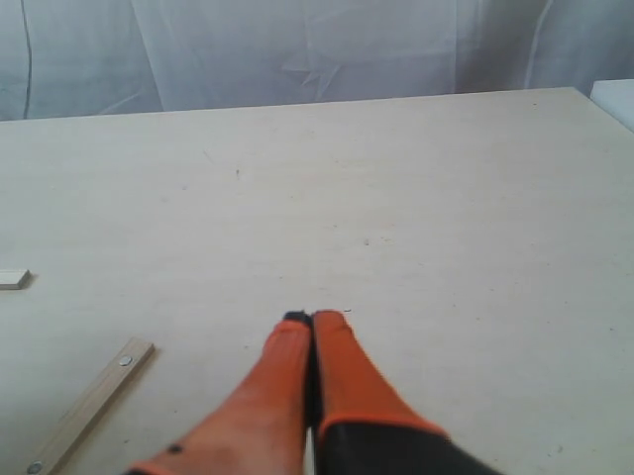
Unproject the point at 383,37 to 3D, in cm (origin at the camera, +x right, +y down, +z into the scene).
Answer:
(9.8, -25.8, 70.6)

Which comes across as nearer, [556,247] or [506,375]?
[506,375]

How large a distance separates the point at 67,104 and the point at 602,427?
2.686 ft

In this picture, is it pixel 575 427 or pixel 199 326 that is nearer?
pixel 575 427

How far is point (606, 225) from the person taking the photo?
420mm

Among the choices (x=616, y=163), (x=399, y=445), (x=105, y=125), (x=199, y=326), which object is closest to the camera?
(x=399, y=445)

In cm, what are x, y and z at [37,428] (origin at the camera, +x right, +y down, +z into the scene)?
(-16.7, 12.8, 29.6)

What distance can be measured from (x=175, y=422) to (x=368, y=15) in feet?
1.929

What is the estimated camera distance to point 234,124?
632 mm

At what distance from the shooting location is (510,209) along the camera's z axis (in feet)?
1.465

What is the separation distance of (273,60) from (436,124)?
27.7cm

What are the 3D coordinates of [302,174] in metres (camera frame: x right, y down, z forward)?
(-0.014, -0.044, 0.520)

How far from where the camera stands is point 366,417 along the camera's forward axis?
73 mm

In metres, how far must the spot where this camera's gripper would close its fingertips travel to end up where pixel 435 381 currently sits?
0.213

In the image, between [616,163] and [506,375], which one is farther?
[616,163]

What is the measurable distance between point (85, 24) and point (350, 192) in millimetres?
504

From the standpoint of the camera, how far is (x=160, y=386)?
12.42 inches

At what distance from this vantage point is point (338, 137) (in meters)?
0.585

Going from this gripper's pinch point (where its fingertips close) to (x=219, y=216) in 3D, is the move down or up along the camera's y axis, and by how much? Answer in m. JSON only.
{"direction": "up", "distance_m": 0.032}

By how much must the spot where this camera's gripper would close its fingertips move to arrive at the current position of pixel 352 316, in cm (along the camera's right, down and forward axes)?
(2.7, 4.1, 23.3)

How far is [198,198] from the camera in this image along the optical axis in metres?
0.493

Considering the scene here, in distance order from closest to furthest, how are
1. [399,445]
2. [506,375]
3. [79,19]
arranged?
[399,445] < [506,375] < [79,19]

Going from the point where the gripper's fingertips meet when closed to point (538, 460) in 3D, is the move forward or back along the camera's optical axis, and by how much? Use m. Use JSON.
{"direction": "forward", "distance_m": 0.144}

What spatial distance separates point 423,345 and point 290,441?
279mm

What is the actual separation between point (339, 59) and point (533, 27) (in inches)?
10.88

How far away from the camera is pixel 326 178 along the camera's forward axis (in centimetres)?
51.0

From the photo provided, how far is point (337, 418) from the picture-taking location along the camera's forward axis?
0.073 m
